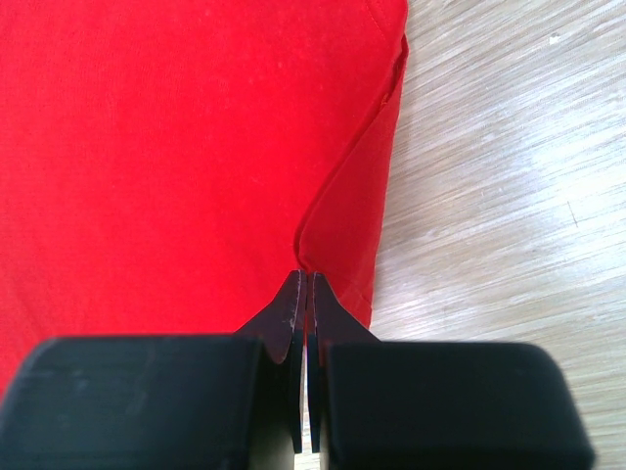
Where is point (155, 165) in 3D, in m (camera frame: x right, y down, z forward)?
(-0.113, -0.048, 0.269)

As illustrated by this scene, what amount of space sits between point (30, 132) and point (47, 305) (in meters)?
0.152

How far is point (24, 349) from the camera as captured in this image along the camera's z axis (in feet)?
1.206

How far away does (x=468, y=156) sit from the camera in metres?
0.203

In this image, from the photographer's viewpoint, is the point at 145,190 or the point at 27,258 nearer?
the point at 145,190

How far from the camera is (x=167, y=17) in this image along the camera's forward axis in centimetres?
23.9

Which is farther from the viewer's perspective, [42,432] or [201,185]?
[201,185]

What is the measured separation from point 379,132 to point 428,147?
0.029 metres

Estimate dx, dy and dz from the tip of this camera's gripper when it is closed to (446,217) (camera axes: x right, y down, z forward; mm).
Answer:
(77, -27, 65)

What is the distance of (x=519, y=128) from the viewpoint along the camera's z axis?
19.3cm

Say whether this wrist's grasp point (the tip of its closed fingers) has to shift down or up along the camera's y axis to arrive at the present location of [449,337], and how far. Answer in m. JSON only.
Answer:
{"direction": "down", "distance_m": 0.044}

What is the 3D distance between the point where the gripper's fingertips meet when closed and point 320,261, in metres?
0.087

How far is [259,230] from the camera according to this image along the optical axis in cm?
25.4

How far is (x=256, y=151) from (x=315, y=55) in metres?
0.066

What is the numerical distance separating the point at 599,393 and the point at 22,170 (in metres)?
0.434

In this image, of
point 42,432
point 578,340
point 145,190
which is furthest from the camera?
point 145,190

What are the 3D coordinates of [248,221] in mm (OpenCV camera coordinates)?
(-44, -8, 255)

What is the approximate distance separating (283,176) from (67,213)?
0.194m

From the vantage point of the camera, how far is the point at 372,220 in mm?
223

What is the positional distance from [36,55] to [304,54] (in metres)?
0.210

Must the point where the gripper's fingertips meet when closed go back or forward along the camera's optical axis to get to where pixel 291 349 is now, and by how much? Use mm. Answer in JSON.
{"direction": "back", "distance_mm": 73}

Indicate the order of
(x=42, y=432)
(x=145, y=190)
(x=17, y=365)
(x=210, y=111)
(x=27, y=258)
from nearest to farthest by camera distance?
(x=42, y=432)
(x=210, y=111)
(x=145, y=190)
(x=27, y=258)
(x=17, y=365)

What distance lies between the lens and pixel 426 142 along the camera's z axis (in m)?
0.208

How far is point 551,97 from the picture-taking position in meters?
0.185

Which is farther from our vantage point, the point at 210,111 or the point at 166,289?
the point at 166,289

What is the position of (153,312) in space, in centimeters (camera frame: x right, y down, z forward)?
(-12.8, 6.2, 30.2)

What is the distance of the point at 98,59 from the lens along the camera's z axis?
26.3 cm
